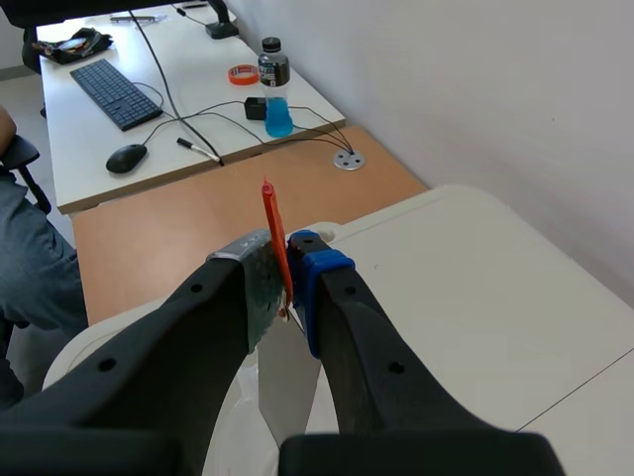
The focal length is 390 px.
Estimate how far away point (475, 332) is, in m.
0.386
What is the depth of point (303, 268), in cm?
10.8
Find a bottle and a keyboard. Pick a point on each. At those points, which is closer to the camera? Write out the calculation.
Bottle: at (273, 66), depth ≈ 82.1 cm
Keyboard: at (111, 89), depth ≈ 107.6 cm
Comparison: 82.1 < 107.6
Closer: bottle
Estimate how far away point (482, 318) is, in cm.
39.6
